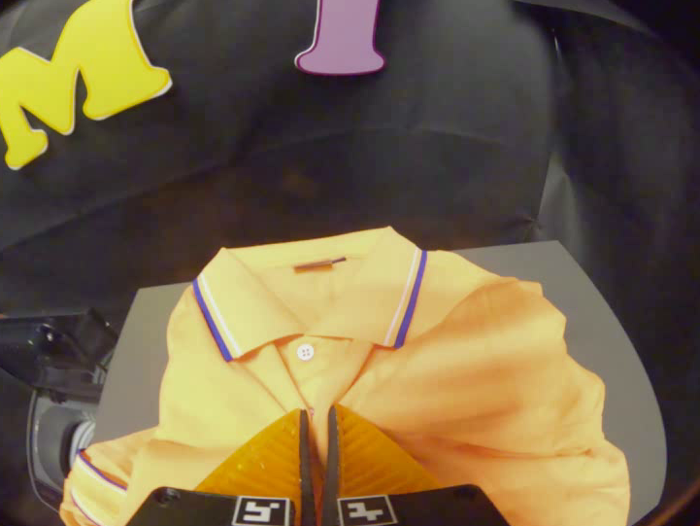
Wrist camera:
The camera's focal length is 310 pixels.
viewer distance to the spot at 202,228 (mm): 534
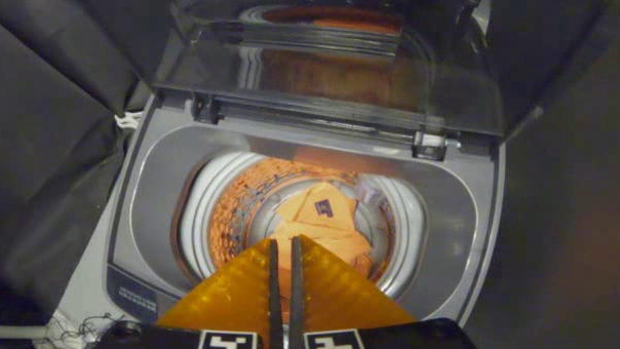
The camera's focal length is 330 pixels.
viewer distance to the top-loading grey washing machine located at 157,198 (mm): 328
